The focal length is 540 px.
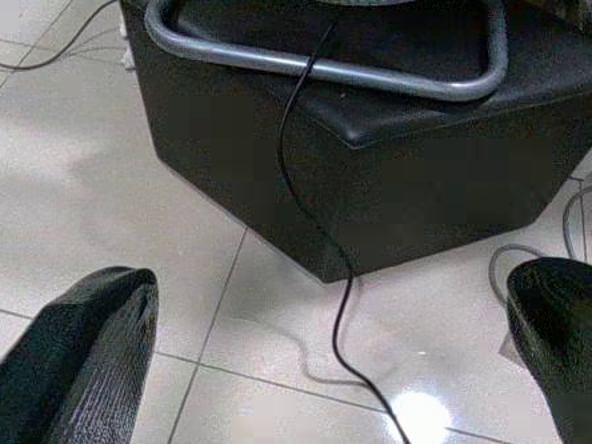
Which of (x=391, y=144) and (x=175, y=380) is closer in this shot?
(x=391, y=144)

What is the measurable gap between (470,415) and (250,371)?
0.992 ft

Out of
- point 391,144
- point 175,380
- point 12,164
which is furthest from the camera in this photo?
point 12,164

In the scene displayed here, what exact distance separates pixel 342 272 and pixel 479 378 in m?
0.24

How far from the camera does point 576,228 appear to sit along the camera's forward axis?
0.92 m

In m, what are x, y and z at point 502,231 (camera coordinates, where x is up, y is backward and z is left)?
(-0.016, -0.894, -0.336)

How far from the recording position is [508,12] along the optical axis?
70.7 cm

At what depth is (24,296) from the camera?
0.79 m

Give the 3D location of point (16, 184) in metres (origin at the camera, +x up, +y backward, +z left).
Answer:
(0.061, -0.904, 0.463)

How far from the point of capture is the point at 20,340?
0.231 ft

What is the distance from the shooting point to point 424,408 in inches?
28.59

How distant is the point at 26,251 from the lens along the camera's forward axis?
32.74 inches

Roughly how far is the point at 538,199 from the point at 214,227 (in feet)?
1.67

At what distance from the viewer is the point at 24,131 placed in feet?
3.18

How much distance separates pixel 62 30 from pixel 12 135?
296 millimetres

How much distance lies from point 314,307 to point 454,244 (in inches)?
9.79

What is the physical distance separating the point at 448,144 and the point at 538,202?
0.31 metres

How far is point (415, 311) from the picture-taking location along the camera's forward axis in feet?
2.67

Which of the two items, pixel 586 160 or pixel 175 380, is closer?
pixel 175 380

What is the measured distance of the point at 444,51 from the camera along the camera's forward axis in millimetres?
624

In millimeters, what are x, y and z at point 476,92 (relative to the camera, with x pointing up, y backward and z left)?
(137, -585, -191)

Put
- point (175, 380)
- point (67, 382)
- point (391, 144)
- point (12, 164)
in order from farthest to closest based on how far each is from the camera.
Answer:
point (12, 164), point (175, 380), point (391, 144), point (67, 382)

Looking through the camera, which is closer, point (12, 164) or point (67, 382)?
point (67, 382)
